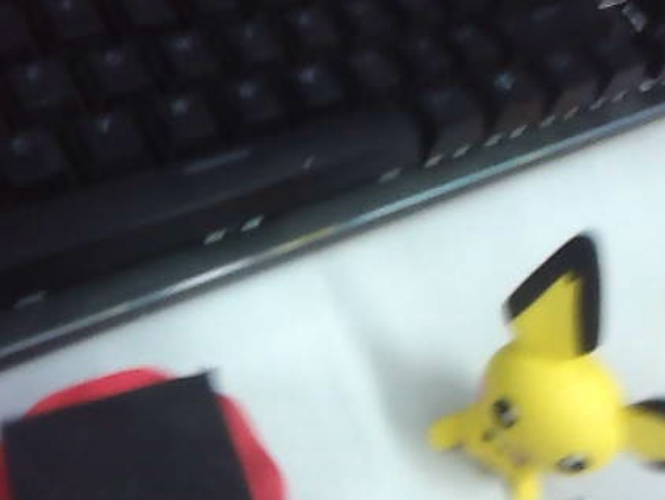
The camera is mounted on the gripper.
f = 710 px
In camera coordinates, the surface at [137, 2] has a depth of 17.9 centimeters.
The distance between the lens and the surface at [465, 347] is 19.8 centimeters.
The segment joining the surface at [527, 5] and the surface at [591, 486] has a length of 14.3 centimeters.
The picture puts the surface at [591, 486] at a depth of 18.6 centimeters.
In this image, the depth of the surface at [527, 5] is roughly 22.3 centimeters.
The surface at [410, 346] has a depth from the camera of 19.4 centimeters.
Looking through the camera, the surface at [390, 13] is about 20.4 centimeters away.
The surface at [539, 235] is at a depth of 22.6 centimeters.
